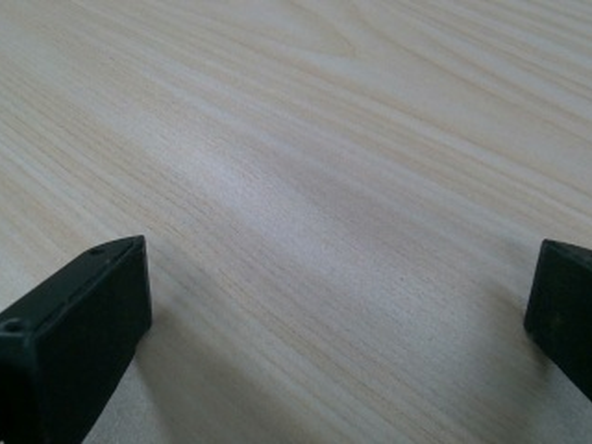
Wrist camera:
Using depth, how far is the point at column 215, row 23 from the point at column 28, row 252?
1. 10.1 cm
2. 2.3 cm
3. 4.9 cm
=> 1.
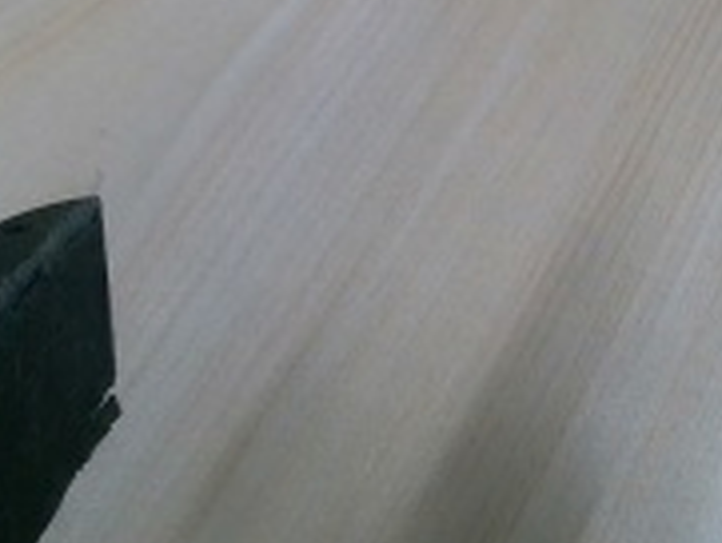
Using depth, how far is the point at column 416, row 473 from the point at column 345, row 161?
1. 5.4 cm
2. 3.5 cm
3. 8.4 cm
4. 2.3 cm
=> 1.
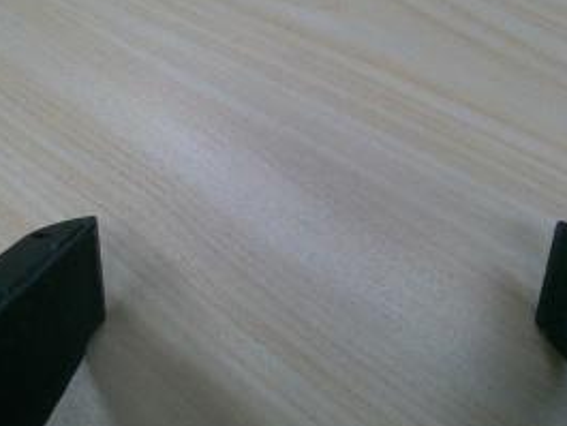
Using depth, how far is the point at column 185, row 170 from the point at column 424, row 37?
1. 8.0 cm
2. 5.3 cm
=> 1.
